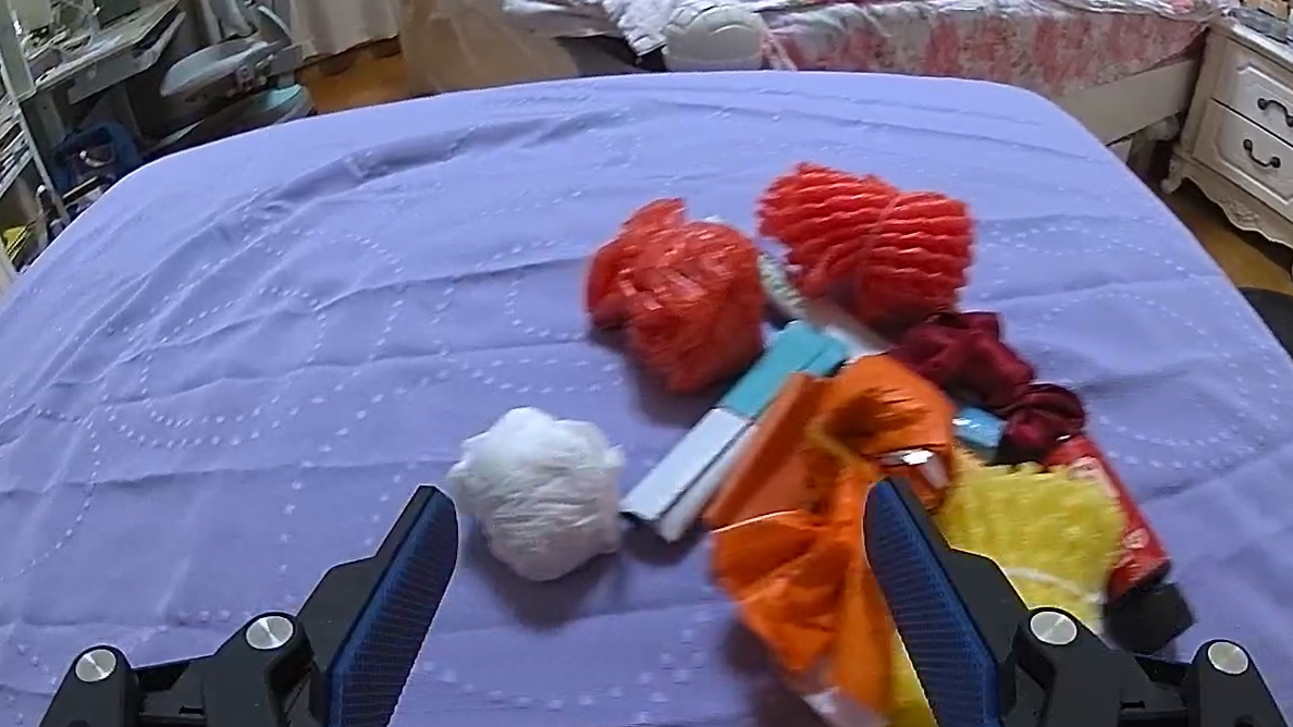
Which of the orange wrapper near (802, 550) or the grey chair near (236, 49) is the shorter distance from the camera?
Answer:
orange wrapper
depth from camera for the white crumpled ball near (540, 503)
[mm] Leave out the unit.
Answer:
160
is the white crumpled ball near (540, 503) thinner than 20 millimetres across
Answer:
No
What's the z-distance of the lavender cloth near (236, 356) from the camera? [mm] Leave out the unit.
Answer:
244
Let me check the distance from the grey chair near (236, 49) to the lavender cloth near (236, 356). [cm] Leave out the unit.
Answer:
216.6
